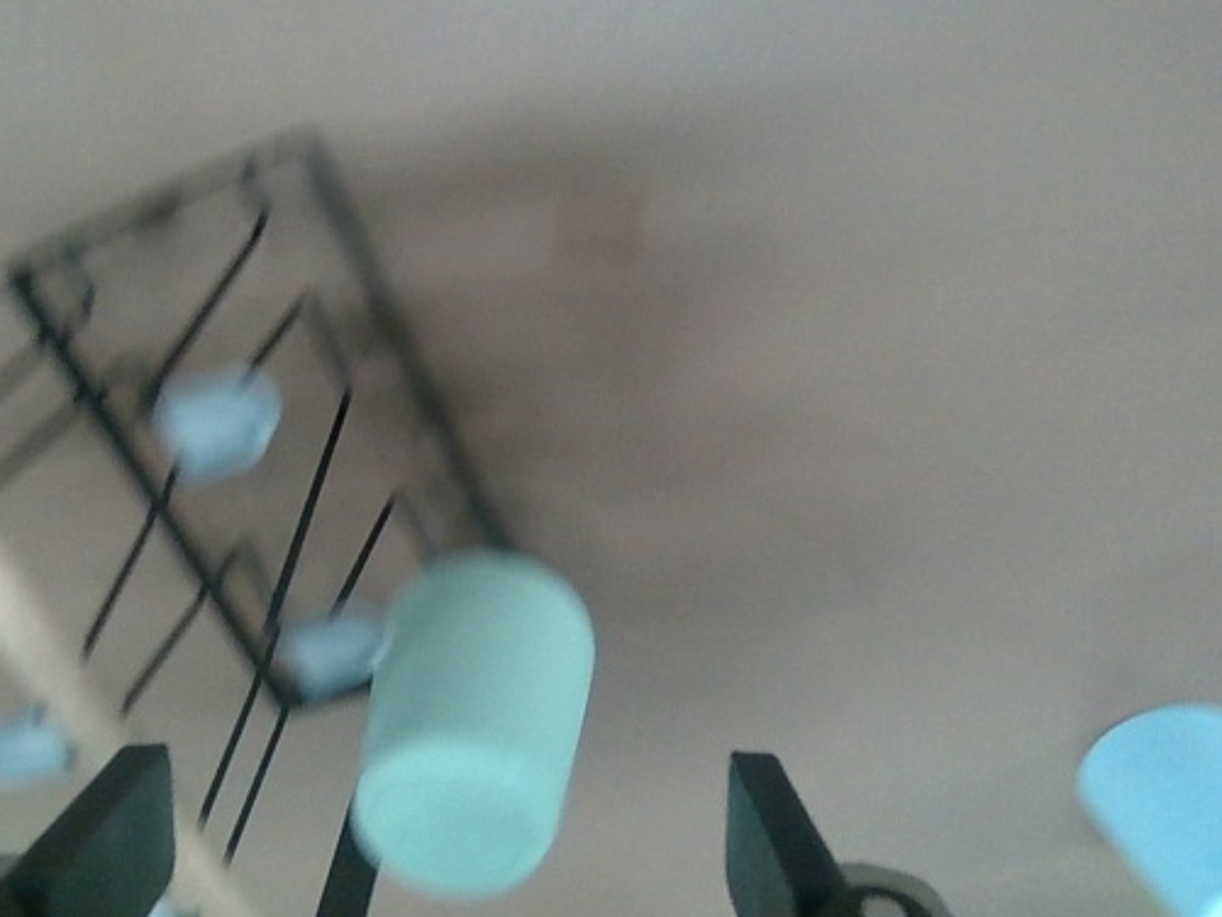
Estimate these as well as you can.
From the camera's view, would pushing the pale green cup near (474,723) on its left side make it slide toward the light blue cup near (1206,827)?
yes

Going straight to the pale green cup near (474,723) from the light blue cup near (1206,827), does the wrist move toward the image's right or left side?
left

